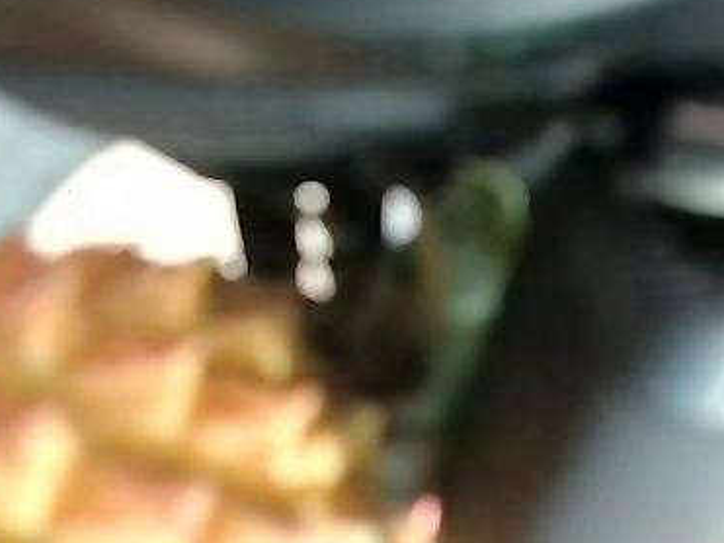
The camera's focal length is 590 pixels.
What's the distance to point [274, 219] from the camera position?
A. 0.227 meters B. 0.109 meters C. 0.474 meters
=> B
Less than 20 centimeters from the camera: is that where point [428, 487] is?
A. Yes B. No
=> A
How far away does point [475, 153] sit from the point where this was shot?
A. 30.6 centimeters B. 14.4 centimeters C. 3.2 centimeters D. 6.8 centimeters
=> D
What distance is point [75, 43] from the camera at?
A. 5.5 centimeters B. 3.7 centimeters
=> A
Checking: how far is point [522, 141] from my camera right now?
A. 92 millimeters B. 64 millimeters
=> B
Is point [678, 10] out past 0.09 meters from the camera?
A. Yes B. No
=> B
